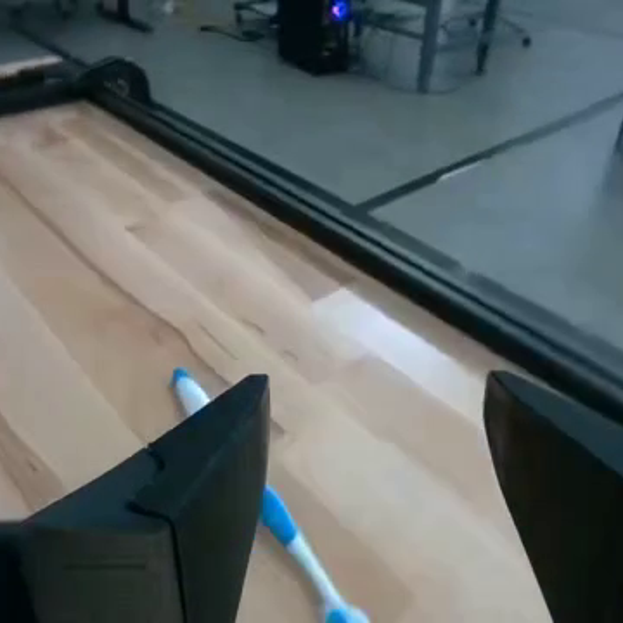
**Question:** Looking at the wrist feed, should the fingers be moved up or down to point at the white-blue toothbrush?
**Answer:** Needs to go down.

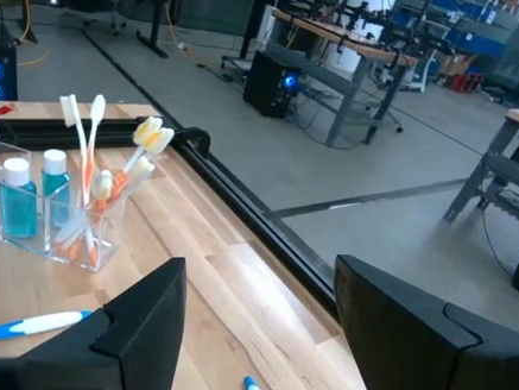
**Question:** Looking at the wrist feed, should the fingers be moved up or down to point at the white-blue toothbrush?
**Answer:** Needs to go down.

